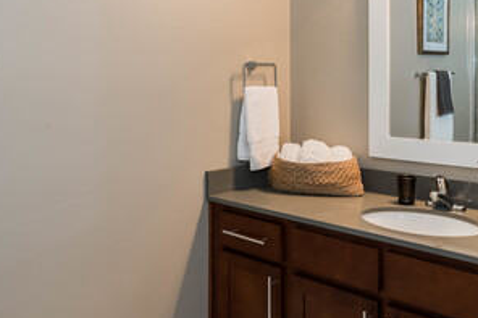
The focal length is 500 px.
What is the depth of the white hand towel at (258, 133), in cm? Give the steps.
Edges: (261, 85), (257, 170)
Physical span ≈ 36.9 cm
Span in the image = sqrt((261 - 257)^2 + (170 - 85)^2) = 85 px
Depth = focal length * physical span / span in the image = 500 * 36.9 / 85 = 217.1 cm
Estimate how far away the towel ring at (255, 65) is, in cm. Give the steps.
Edges: (243, 64), (277, 76)
Physical span ≈ 16.2 cm
Span in the image = sqrt((277 - 243)^2 + (76 - 64)^2) = 36 px
Depth = focal length * physical span / span in the image = 500 * 16.2 / 36 = 225.0 cm
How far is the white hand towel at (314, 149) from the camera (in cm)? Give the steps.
Edges: (299, 150), (331, 150)
Physical span ≈ 12.8 cm
Span in the image = 331 - 299 = 32 px
Depth = focal length * physical span / span in the image = 500 * 12.8 / 32 = 200.0 cm
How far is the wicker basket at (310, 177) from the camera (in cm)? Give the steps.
Edges: (268, 176), (362, 176)
Physical span ≈ 37.9 cm
Span in the image = 362 - 268 = 94 px
Depth = focal length * physical span / span in the image = 500 * 37.9 / 94 = 201.6 cm
